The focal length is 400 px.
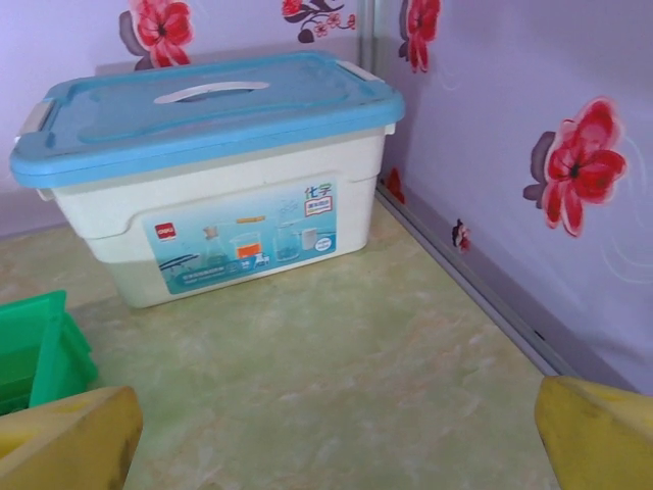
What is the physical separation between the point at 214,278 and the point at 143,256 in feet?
0.246

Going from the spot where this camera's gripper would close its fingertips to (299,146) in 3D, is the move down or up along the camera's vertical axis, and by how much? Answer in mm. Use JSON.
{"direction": "up", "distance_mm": 123}

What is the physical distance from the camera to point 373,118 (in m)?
0.352

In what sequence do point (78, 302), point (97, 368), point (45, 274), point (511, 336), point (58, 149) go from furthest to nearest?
point (45, 274), point (78, 302), point (511, 336), point (97, 368), point (58, 149)

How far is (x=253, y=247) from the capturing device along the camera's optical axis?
0.405 meters

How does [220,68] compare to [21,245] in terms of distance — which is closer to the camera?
[220,68]

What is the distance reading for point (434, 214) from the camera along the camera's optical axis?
0.571m

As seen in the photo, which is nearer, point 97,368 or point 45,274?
point 97,368

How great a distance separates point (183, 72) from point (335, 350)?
0.358 m

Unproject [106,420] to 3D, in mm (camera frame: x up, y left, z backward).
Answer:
(-36, 46, -82)

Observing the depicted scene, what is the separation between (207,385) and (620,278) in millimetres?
359

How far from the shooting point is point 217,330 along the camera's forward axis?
1.273 feet

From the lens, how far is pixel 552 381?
8.7cm

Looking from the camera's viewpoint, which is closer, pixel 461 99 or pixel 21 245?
pixel 461 99

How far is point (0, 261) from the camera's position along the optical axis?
483mm

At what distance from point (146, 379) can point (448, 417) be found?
258 millimetres

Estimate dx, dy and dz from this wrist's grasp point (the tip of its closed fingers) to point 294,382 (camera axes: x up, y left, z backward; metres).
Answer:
(-0.081, 0.032, -0.247)

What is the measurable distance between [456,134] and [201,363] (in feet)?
1.250

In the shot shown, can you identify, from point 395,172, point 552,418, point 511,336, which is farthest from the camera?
point 395,172

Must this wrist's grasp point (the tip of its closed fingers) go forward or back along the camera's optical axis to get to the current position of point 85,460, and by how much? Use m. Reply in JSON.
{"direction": "back", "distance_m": 0.018}

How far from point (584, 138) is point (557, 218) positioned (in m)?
0.078

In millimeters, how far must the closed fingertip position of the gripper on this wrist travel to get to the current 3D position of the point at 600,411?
53

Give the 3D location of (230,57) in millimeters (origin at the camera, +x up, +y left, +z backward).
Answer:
(255, 134, -535)

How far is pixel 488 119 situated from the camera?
0.422 m

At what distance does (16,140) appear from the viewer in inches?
12.53

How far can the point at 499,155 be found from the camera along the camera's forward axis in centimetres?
42.1

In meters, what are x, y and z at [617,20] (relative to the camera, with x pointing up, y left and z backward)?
(0.159, -0.204, -0.279)
